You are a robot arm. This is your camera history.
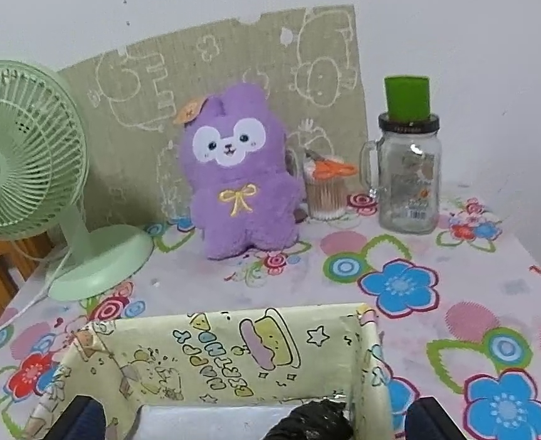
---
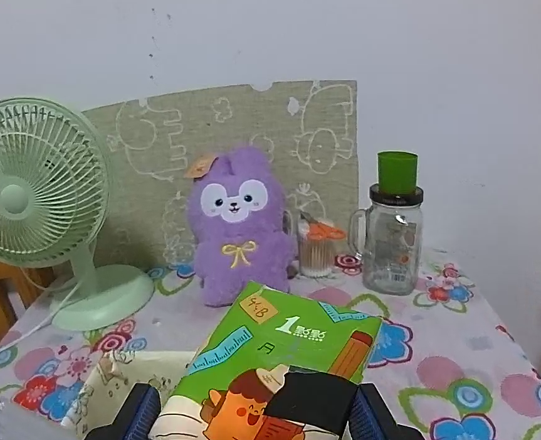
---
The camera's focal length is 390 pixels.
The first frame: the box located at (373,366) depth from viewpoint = 17.5 cm
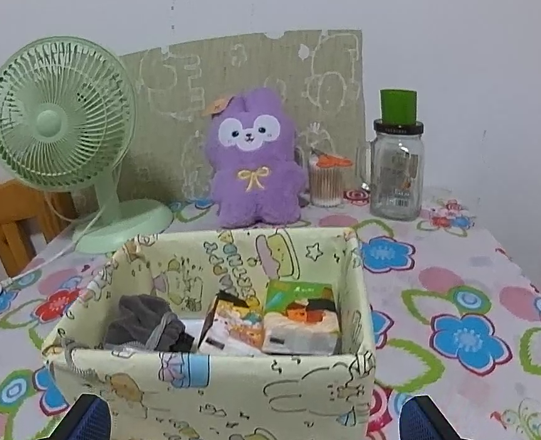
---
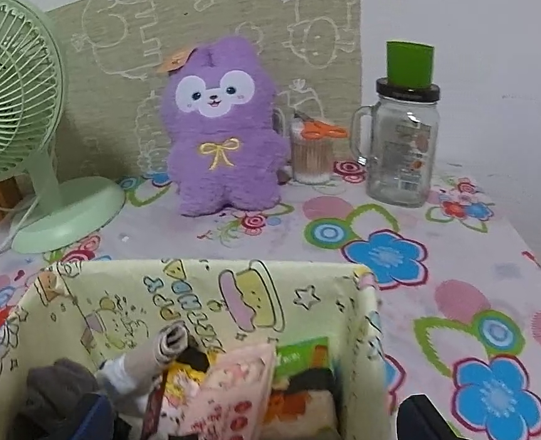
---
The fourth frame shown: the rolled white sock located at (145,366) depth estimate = 18.8 cm
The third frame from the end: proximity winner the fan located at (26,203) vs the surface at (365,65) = the fan located at (26,203)
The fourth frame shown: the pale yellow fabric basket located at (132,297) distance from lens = 20.8 cm
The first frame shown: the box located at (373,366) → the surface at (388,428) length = 3.6 cm
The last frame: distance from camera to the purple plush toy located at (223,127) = 41.4 cm
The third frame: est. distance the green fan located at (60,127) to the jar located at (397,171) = 44.3 cm
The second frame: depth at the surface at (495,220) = 61.2 cm
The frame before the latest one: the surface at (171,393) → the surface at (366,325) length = 11.1 cm
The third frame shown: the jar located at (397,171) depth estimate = 51.6 cm
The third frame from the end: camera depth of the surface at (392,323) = 44.2 cm
